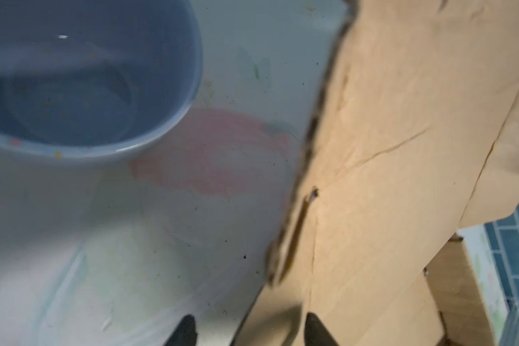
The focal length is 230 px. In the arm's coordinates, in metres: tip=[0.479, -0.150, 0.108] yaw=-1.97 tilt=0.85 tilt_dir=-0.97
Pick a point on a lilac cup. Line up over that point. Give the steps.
Lilac cup: pixel (66, 76)
Spot straight below the gripper: (180, 289)
Gap right in the image ≈ -0.085 m
Gap up in the image ≈ 0.131 m
Image right, in the arm's axes = (cos(yaw), sin(yaw)) = (cos(-1.97), sin(-1.97)) = (-0.389, -0.921)
Image up, in the arm's axes = (-sin(yaw), cos(yaw)) = (0.921, -0.389)
Move = gap right · image right + gap up · image up = -0.085 · (-0.389, -0.921) + 0.131 · (0.921, -0.389) = (0.154, 0.027) m
New position = tip + move = (0.479, -0.150) + (0.154, 0.027) = (0.633, -0.123) m
Distance to move = √(0.154² + 0.027²) = 0.156 m
Already lined up (within 0.02 m)? 0.156 ≥ 0.02, so no
